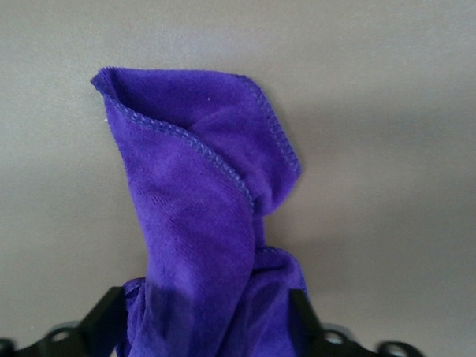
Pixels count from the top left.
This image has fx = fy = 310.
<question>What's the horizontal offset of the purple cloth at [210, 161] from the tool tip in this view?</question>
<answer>2 millimetres right</answer>
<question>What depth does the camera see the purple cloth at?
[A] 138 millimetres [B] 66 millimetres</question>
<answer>[A]</answer>
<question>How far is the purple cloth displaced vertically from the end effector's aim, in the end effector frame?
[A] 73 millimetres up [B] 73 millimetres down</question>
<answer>[A]</answer>
